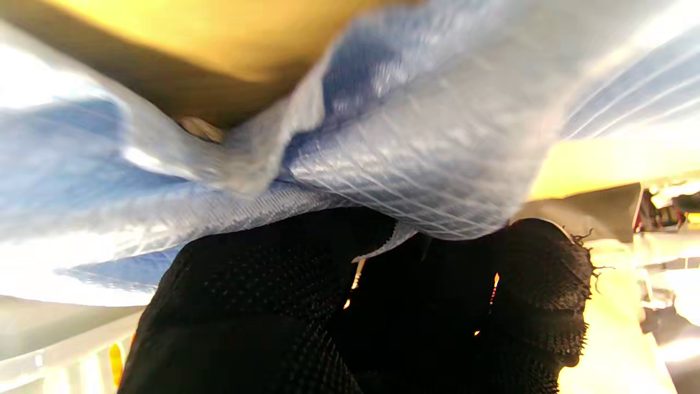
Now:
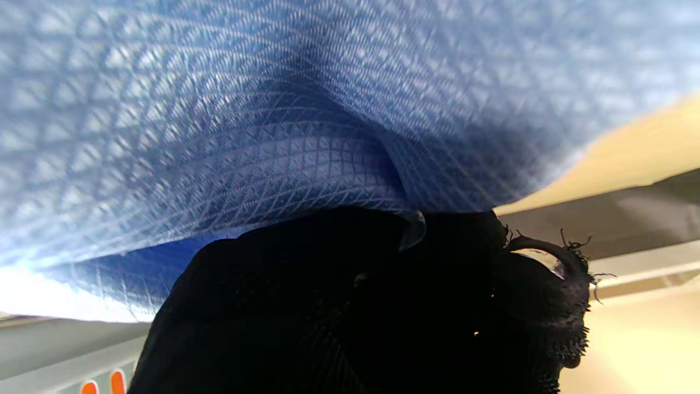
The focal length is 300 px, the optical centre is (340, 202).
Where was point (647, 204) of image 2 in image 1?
[558, 212]
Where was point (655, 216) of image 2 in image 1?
[563, 221]
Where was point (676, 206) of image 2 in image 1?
[578, 215]
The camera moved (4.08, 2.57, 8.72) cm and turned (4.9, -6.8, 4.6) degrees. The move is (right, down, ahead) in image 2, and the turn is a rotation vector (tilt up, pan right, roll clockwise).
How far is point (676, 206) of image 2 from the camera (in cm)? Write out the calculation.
In image 1: (578, 215)
Lens distortion: too large to triangulate
Estimated depth ≈ 40.7 cm
